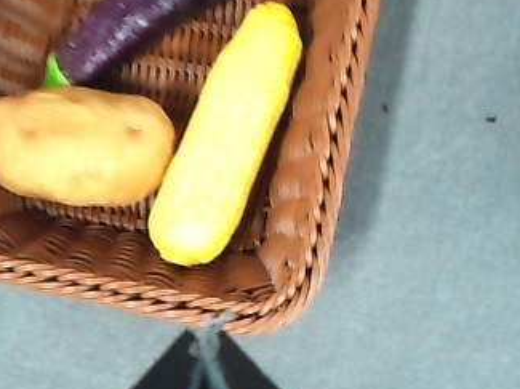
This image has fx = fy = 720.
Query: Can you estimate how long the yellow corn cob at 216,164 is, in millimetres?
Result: It's about 134 millimetres long.
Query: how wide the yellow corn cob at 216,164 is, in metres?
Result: About 0.038 metres, judging by the image.
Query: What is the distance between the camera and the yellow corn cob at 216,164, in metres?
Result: The yellow corn cob at 216,164 sits about 0.331 metres away.
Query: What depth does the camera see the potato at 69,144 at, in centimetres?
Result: The potato at 69,144 sits about 32.4 centimetres away.
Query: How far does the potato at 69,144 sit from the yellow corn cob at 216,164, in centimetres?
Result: Roughly 6.7 centimetres.
